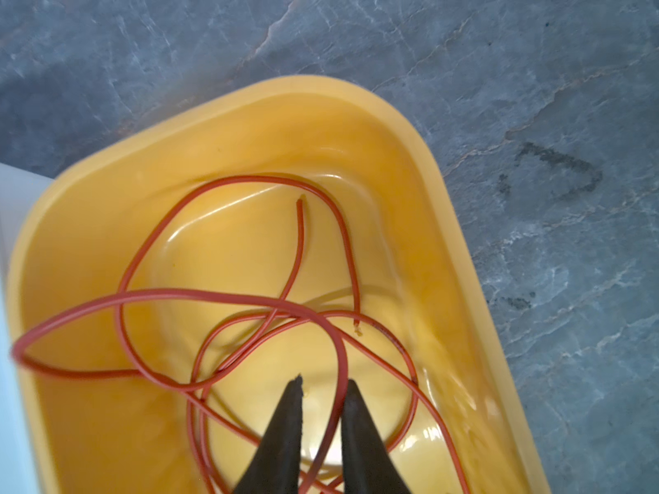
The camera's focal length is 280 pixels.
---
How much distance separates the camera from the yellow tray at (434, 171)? Roughly 8.6 cm
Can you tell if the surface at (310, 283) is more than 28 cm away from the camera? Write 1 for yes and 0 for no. 0
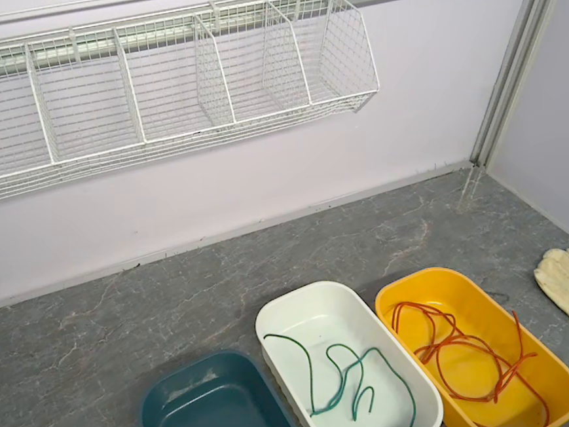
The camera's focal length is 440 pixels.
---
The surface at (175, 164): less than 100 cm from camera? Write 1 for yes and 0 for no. 1
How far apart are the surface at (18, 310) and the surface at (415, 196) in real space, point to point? Roughly 78.9 cm
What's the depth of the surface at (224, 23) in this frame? Roughly 63.6 cm
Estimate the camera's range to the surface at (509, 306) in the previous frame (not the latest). Roughly 14.8 cm
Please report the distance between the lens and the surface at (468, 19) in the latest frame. Roughly 86.6 cm
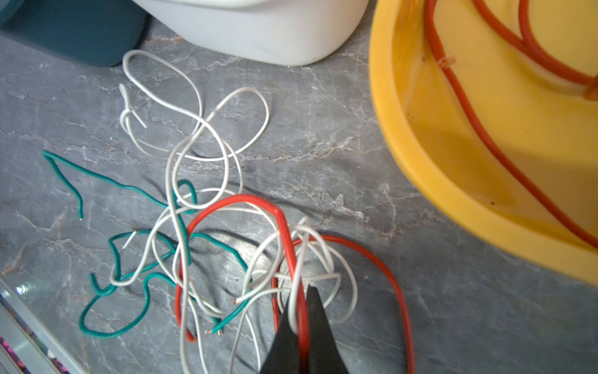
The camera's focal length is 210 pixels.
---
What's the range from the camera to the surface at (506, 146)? Roughly 9.8 cm
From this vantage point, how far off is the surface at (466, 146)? Roughly 10.2 cm
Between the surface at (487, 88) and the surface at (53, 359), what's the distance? Roughly 36.3 cm
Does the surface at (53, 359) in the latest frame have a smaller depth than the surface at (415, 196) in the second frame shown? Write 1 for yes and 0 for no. 1
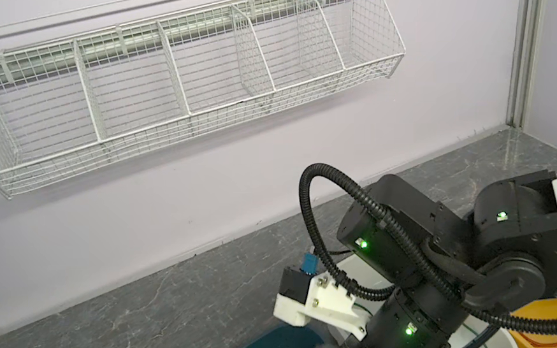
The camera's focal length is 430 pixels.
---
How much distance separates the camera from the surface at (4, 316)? Roughly 75.3 cm
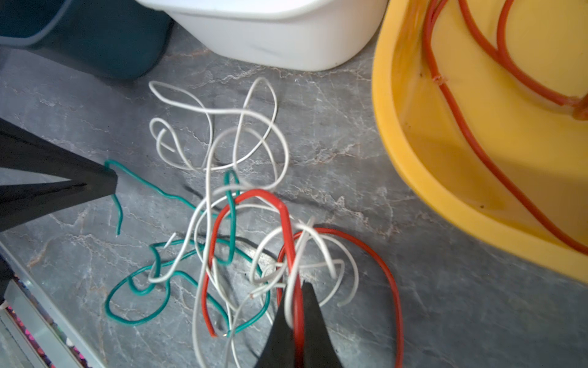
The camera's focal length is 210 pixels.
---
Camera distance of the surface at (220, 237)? Roughly 15.2 cm
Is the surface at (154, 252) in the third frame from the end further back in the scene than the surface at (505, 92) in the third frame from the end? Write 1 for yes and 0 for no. 1
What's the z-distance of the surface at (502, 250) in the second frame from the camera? Roughly 85.6 cm
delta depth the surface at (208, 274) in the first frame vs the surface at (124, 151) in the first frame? Roughly 6.1 cm
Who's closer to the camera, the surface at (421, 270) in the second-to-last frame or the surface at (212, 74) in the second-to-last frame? The surface at (421, 270) in the second-to-last frame
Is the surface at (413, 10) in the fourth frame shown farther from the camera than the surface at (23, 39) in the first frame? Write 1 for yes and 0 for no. 1
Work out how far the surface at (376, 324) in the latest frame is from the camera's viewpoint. Roughly 11.7 cm
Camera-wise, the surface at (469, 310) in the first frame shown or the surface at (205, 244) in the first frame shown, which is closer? The surface at (469, 310) in the first frame shown
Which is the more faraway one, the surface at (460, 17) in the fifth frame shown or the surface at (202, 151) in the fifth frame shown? The surface at (202, 151) in the fifth frame shown
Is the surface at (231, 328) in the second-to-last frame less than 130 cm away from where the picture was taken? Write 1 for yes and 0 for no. 1
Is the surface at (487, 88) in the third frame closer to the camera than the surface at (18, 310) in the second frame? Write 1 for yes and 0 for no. 1
